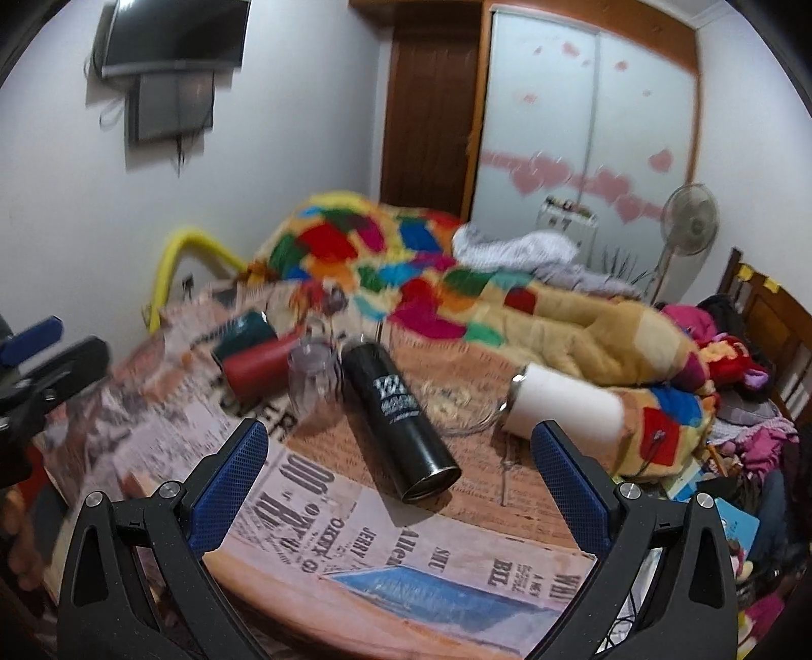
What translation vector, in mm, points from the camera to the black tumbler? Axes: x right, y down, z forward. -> (3, 80, 293)
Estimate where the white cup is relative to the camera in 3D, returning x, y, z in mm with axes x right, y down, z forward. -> (176, 74, 289)
